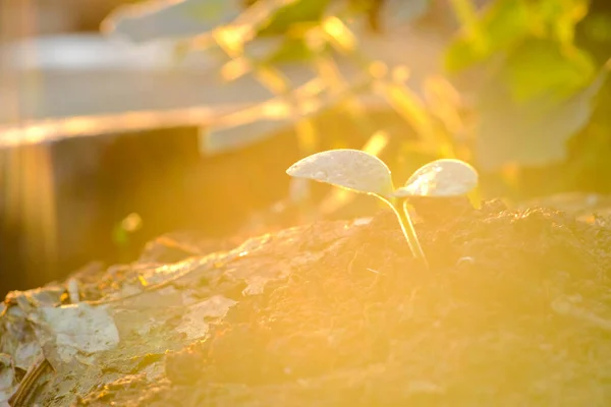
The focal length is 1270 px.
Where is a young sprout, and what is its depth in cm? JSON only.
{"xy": [382, 183], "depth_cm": 32.5}
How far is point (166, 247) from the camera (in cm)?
48.6
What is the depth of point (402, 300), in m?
0.339
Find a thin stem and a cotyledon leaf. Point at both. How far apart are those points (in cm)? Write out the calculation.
Thin stem: pixel (408, 230), depth: about 35.2 cm
Cotyledon leaf: pixel (346, 171), depth: about 32.5 cm
Gap in the image plane: about 2.4 cm
Depth gap = 35.2 - 32.5 = 2.7 cm
Total distance = sqrt(gap in the image plane^2 + depth gap^2) = sqrt(2.4^2 + 2.7^2) = 3.6 cm
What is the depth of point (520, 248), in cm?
34.8
